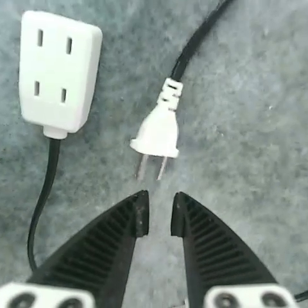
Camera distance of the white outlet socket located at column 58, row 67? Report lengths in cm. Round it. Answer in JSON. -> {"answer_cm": 13}
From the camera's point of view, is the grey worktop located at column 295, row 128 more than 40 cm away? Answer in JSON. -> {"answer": false}
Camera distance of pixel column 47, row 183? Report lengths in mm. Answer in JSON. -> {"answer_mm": 171}
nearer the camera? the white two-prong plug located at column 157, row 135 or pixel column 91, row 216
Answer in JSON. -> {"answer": "white two-prong plug located at column 157, row 135"}
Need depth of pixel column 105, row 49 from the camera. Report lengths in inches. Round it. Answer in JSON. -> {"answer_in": 6}
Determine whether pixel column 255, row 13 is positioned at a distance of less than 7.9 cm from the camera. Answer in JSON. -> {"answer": false}
